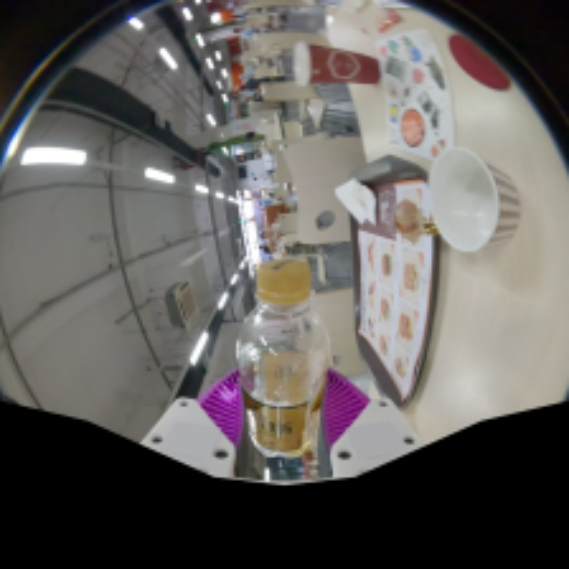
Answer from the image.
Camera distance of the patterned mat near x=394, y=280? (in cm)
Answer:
I'd say 34.2cm.
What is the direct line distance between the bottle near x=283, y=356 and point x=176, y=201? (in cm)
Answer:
Just about 624.6cm.
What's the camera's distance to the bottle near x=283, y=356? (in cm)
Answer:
Somewhere near 9.5cm.
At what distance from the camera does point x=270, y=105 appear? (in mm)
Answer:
Approximately 4737mm.
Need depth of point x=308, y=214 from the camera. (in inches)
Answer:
It's about 25.5in away.
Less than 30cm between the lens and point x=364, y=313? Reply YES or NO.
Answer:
NO
